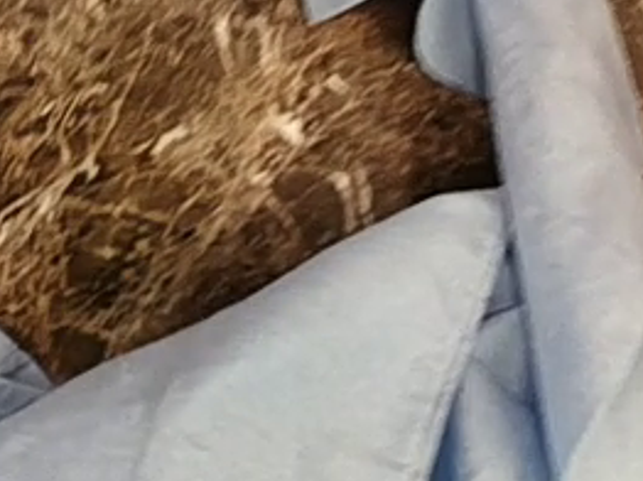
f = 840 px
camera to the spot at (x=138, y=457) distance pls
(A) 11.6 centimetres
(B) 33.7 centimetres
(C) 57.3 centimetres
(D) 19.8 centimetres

(D)

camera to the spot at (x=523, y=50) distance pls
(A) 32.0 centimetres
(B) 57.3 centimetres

(A)

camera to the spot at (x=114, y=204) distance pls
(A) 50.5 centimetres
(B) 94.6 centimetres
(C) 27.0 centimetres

(C)

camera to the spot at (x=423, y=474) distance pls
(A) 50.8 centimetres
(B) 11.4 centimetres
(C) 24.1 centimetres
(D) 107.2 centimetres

(C)

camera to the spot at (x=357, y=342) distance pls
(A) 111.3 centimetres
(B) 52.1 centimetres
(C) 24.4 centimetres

(C)

